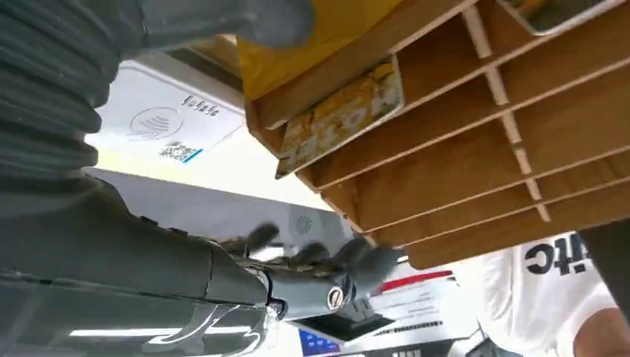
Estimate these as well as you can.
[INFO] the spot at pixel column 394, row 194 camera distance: 21cm
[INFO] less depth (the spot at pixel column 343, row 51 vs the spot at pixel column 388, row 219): the spot at pixel column 343, row 51
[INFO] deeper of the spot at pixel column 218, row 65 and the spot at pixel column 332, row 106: the spot at pixel column 218, row 65
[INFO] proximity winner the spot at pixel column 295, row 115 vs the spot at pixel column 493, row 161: the spot at pixel column 295, row 115
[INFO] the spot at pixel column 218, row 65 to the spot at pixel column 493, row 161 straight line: 17cm
